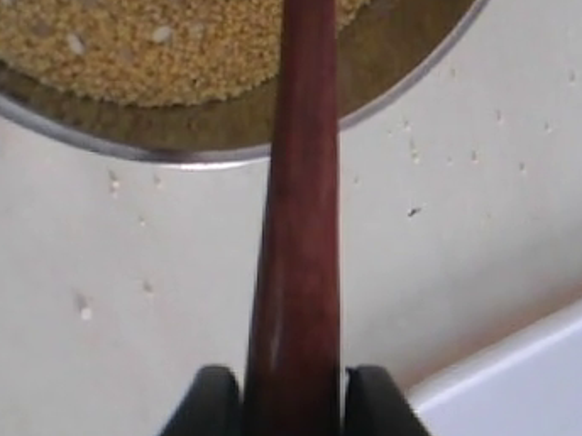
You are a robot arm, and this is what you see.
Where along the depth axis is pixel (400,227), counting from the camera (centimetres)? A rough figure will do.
Around 26 cm.

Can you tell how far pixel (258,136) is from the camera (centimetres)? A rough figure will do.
16 cm or so.

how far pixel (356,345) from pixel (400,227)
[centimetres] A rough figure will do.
About 4 cm apart.

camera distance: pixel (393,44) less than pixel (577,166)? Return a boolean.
true

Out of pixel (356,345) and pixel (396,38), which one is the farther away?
Pixel (356,345), it's more distant.

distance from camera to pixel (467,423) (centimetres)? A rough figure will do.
Approximately 30 cm.

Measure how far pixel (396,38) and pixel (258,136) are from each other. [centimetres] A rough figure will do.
I'd say 4 cm.

